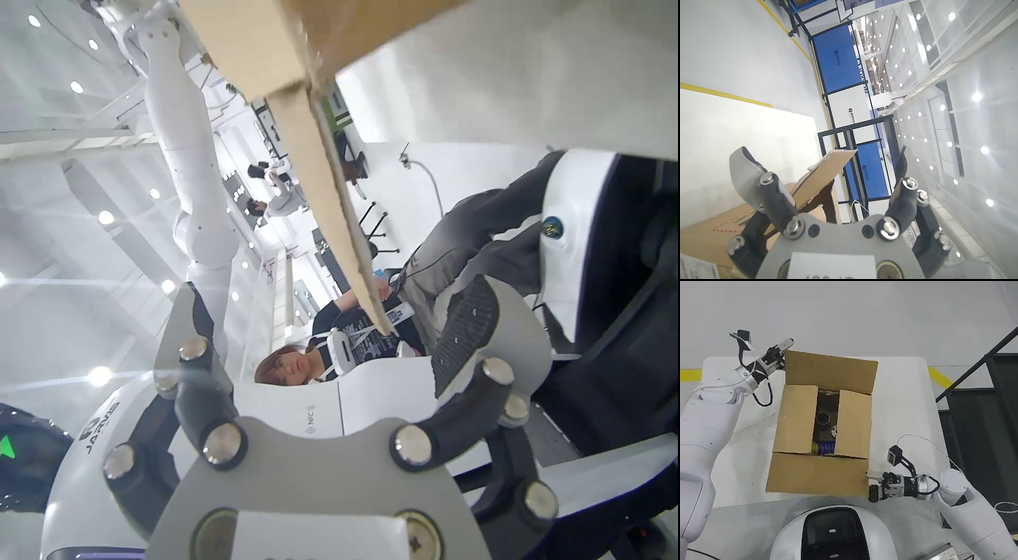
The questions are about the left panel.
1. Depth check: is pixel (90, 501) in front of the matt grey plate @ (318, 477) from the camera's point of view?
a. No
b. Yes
a
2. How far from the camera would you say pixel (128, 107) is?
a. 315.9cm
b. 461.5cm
b
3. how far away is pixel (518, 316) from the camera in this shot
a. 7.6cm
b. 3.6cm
a
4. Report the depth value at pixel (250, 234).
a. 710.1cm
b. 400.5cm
a
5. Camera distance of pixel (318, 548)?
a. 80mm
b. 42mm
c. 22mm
b
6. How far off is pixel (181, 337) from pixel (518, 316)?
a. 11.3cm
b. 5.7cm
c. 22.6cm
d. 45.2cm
a
